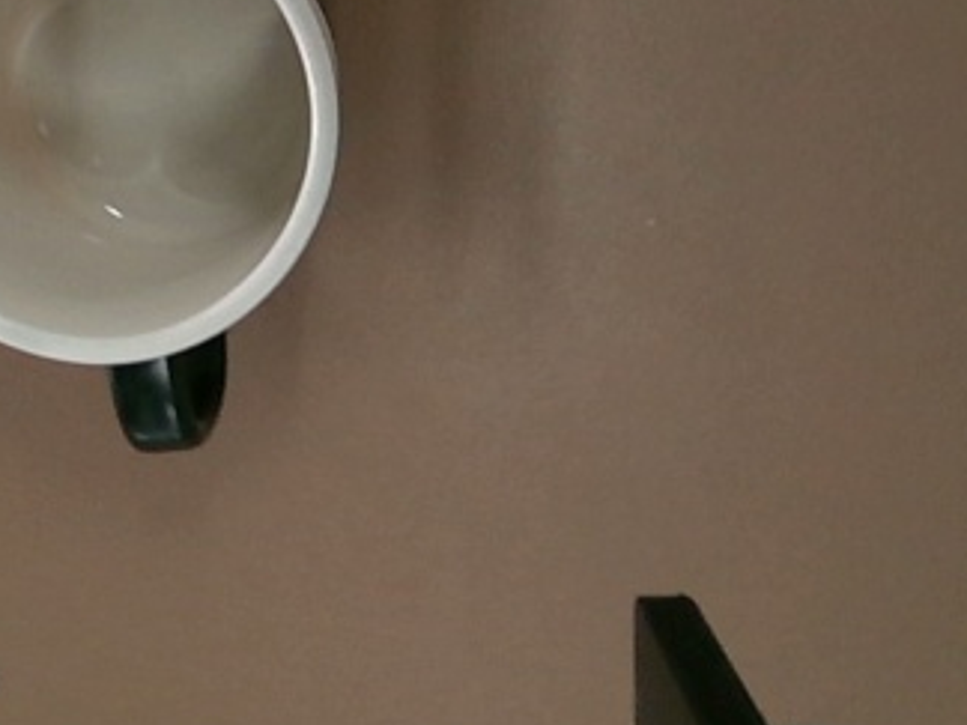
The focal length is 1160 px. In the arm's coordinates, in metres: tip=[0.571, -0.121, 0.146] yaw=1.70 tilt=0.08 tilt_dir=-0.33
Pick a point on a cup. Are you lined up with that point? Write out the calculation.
Cup: at (91, 102)
Spot straight below the gripper: (347, 313)
Offset right in the image ≈ -0.067 m
Offset up in the image ≈ 0.057 m
Image right, in the arm's axes = (cos(yaw), sin(yaw)) = (cos(1.70), sin(1.70)) = (-0.129, 0.992)
Image up, in the arm's axes = (-sin(yaw), cos(yaw)) = (-0.992, -0.129)
Move = offset right × image right + offset up × image up = -0.067 × (-0.129, 0.992) + 0.057 × (-0.992, -0.129) = (-0.048, -0.074) m
Goal = tip + move = (0.571, -0.121) + (-0.048, -0.074) = (0.523, -0.195) m
Distance to move = √((-0.048)² + (-0.074)²) = 0.088 m
Lined up (within 0.02 m)? 0.088 ≥ 0.02, so no
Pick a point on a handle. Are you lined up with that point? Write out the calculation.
Handle: at (165, 398)
Spot straight below the gripper: (347, 313)
Offset right in the image ≈ -0.036 m
Offset up in the image ≈ 0.001 m
Image right, in the arm's axes = (cos(yaw), sin(yaw)) = (cos(1.70), sin(1.70)) = (-0.129, 0.992)
Image up, in the arm's axes = (-sin(yaw), cos(yaw)) = (-0.992, -0.129)
Move = offset right × image right + offset up × image up = -0.036 × (-0.129, 0.992) + 0.001 × (-0.992, -0.129) = (0.004, -0.036) m
Goal = tip + move = (0.571, -0.121) + (0.004, -0.036) = (0.575, -0.157) m
Distance to move = √(0.004² + (-0.036)²) = 0.036 m
Lined up (within 0.02 m)? 0.036 ≥ 0.02, so no
